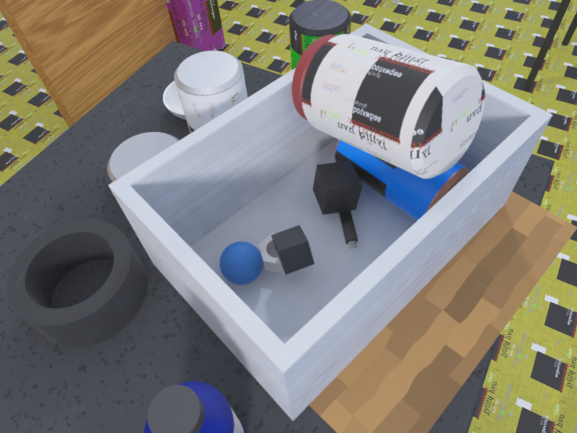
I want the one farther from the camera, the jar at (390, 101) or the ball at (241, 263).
ball
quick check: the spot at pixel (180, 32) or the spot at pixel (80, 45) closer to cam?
spot at pixel (80, 45)
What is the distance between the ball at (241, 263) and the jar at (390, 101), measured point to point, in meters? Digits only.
0.182
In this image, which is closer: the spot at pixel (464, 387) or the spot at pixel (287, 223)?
spot at pixel (464, 387)
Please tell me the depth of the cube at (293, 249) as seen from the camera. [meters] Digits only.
0.388
